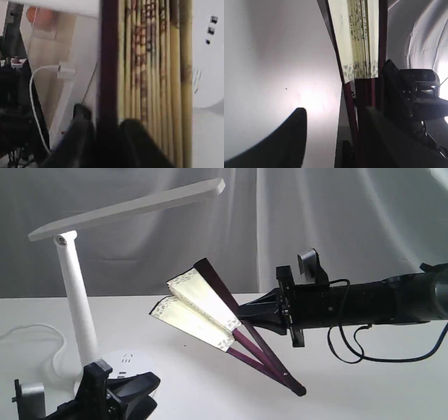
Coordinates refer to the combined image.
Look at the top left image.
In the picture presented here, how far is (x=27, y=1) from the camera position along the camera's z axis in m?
0.341

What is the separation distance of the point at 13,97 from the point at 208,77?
1.508 metres

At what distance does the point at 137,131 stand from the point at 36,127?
1197 millimetres

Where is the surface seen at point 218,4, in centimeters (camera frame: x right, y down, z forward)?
(8.9, -6.7, 35.3)

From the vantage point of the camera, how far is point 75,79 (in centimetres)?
88.1

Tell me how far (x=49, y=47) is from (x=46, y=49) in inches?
2.11

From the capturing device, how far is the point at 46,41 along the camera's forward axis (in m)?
1.393

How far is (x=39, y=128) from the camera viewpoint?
1.245 meters

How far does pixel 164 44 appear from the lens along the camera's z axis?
0.132 meters

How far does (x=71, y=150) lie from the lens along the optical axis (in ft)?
0.317

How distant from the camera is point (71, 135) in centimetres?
10.4

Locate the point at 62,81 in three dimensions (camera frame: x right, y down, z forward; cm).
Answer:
(-12.2, -0.5, 104.5)

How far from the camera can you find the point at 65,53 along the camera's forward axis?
108.7cm
